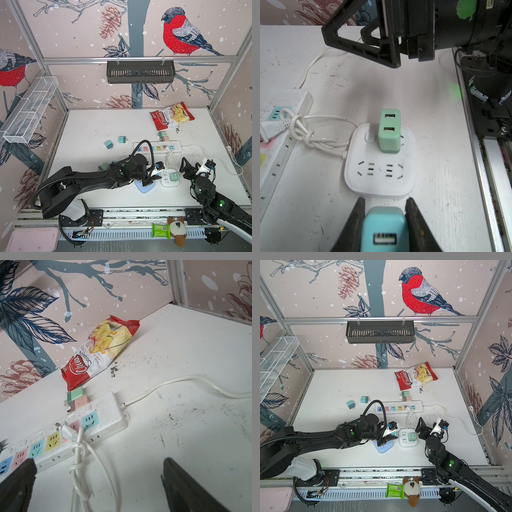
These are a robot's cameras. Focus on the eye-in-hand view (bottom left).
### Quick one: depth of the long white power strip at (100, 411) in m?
0.270m

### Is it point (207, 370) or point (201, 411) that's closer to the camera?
point (201, 411)

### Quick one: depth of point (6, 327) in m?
0.472m

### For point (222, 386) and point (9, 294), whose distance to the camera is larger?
point (9, 294)

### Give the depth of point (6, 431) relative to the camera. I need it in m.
0.395m

